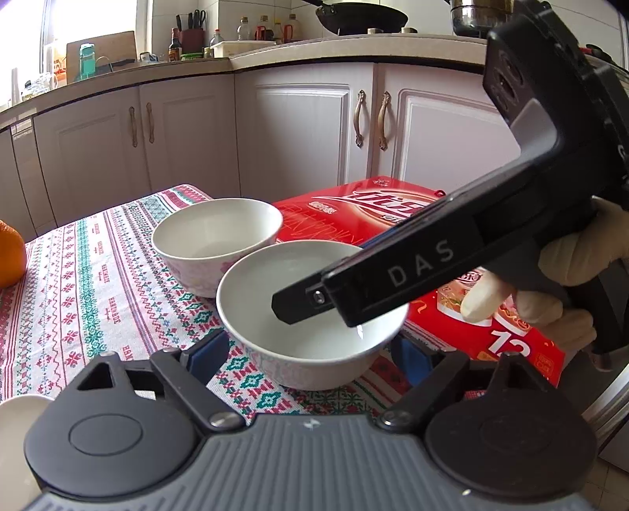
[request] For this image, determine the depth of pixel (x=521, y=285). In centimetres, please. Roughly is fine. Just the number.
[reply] 11
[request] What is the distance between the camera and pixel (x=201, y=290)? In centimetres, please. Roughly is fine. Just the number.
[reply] 21
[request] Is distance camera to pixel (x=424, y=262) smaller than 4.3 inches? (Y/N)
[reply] Y
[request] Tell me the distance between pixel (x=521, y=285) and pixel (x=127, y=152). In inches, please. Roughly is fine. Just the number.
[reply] 42
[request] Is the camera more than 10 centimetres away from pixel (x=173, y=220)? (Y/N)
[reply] Y
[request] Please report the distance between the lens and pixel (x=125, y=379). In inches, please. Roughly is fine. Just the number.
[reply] 3
